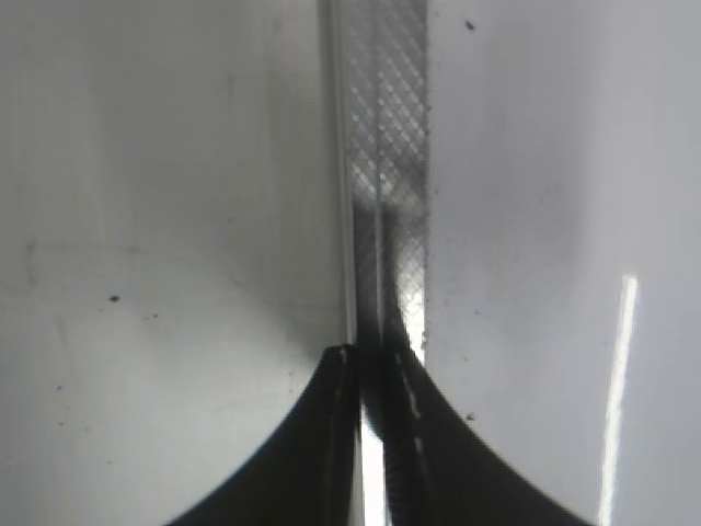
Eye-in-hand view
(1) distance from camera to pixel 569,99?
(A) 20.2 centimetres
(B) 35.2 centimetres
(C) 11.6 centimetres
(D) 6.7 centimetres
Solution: C
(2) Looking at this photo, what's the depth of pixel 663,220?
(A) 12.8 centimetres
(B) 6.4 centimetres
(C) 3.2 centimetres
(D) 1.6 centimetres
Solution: A
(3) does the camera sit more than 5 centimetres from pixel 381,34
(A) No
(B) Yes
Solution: B
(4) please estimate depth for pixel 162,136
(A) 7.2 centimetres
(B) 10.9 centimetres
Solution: B
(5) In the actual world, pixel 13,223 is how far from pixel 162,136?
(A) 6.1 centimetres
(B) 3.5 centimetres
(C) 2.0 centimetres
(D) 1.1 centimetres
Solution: B
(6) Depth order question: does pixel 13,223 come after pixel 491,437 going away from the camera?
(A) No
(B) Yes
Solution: A
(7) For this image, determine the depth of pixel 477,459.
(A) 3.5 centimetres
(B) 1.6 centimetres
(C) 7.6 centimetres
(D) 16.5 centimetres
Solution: C
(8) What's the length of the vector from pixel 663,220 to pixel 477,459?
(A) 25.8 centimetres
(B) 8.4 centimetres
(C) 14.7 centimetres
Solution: B
